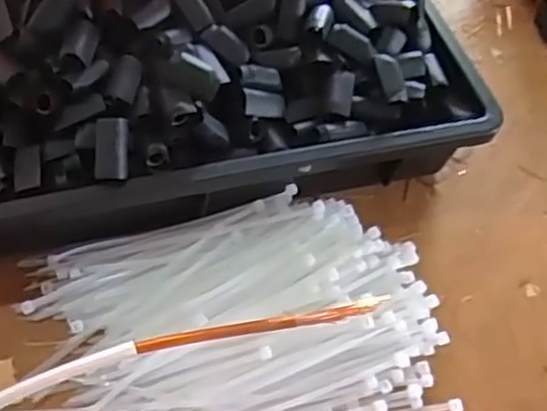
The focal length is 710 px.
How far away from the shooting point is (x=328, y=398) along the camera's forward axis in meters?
0.385

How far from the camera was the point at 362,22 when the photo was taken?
0.452 m

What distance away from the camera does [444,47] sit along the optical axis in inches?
18.40

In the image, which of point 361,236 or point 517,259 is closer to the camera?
point 361,236

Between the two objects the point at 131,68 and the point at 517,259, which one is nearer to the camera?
the point at 131,68

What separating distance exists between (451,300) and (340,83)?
144 mm

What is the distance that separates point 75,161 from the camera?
377 millimetres

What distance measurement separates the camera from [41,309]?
0.386 metres

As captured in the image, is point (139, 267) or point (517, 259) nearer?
point (139, 267)

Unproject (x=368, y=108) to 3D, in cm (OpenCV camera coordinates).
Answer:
(5.4, -5.7, 42.6)

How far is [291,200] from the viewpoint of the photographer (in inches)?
17.13

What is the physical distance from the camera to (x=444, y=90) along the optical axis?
1.511 ft

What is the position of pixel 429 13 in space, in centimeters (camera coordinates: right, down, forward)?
(10.0, -12.6, 48.2)

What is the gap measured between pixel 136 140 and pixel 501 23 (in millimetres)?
341

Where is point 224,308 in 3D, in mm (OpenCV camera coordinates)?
(-28, 57, 391)

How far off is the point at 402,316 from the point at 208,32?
0.198 m

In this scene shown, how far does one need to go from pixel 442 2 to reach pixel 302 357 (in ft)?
1.093

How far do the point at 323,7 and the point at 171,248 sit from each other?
0.174 m

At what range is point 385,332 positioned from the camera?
0.399 m

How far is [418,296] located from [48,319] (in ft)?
0.687

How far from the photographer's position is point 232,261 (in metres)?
0.404
